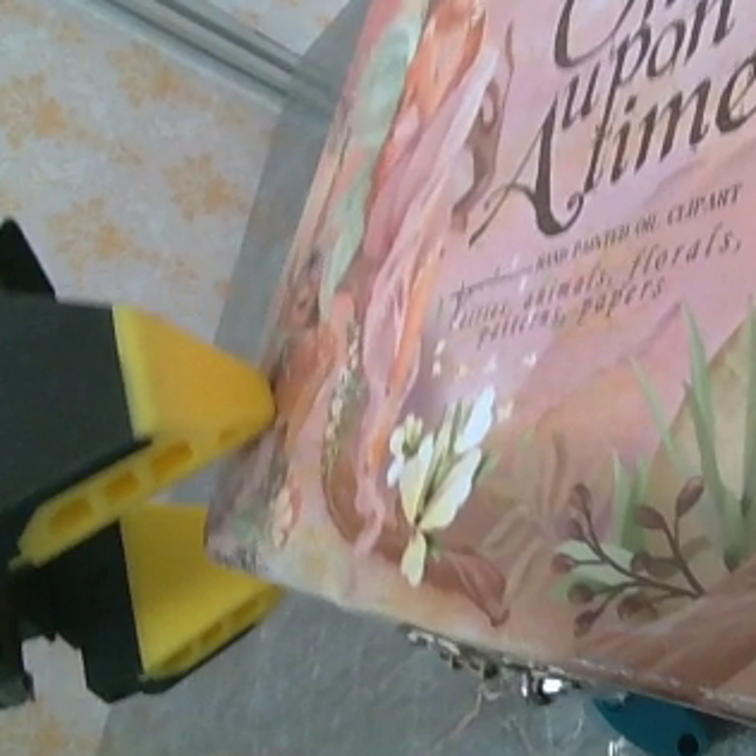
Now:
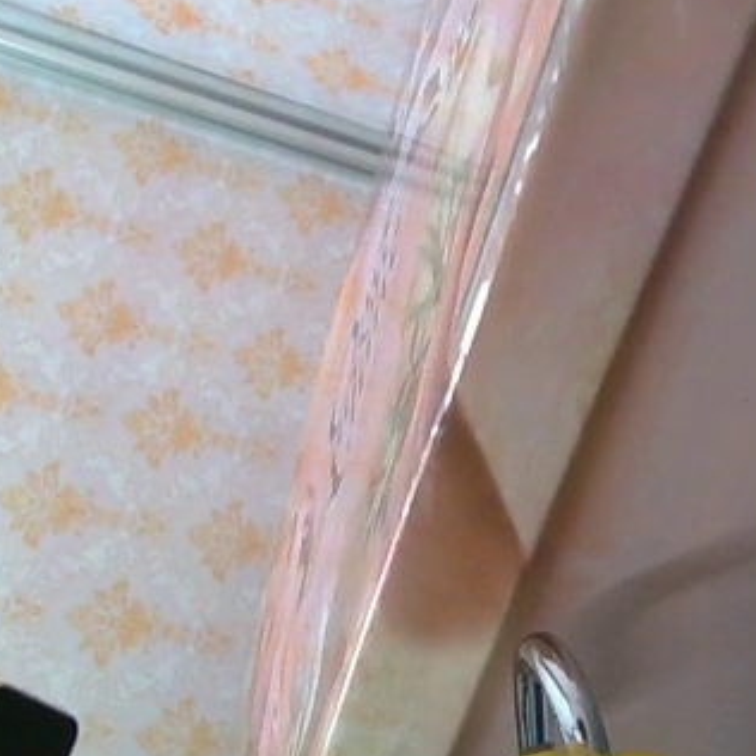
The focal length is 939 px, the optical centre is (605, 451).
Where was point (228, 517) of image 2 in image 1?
hidden
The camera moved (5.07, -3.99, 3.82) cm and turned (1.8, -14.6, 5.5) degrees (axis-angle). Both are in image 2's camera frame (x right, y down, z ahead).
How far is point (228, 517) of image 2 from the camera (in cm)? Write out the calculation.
In image 1: hidden, so can't triangulate
Estimated depth: about 69.4 cm
